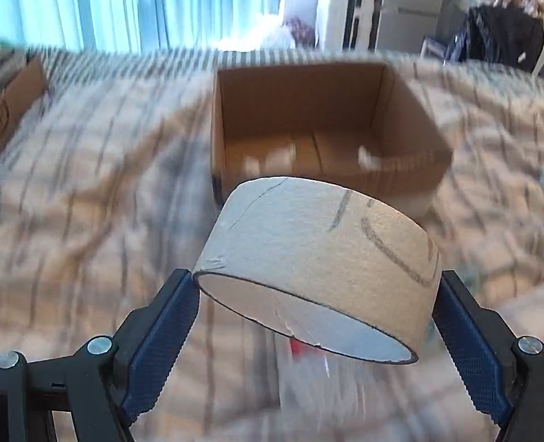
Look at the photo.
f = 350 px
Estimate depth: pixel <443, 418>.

~18.4cm

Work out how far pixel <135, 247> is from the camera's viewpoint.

~32.5cm

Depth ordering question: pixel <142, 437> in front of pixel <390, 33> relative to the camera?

Yes

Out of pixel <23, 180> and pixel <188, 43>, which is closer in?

Pixel <23, 180>

